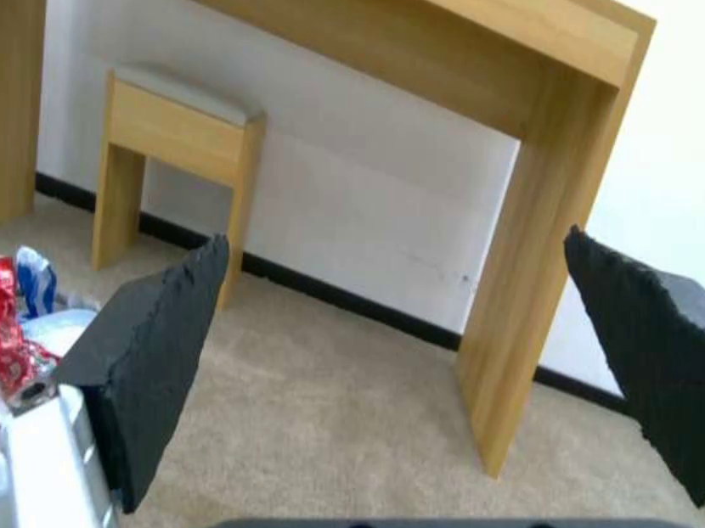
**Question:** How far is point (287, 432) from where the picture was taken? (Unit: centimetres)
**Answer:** Approx. 86.4 cm.

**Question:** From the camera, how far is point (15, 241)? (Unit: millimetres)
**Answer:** Approx. 1087 mm.

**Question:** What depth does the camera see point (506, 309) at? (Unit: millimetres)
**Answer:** Approx. 1014 mm.

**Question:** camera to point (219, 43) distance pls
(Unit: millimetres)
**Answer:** Approx. 1197 mm.

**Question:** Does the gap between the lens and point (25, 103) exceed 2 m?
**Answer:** No.

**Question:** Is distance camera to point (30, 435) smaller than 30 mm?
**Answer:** No.

